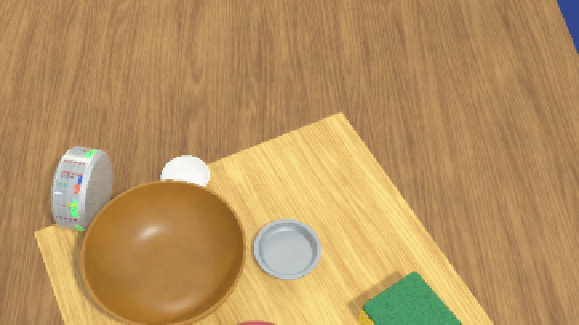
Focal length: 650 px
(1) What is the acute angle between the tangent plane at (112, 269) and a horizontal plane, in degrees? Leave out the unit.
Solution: 42
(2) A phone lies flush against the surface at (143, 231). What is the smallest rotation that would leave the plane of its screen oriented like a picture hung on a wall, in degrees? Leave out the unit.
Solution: 52
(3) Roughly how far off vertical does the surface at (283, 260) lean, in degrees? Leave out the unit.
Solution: 90
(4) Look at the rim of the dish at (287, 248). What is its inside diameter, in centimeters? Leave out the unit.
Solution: 6
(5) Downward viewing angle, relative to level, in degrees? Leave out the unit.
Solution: 55
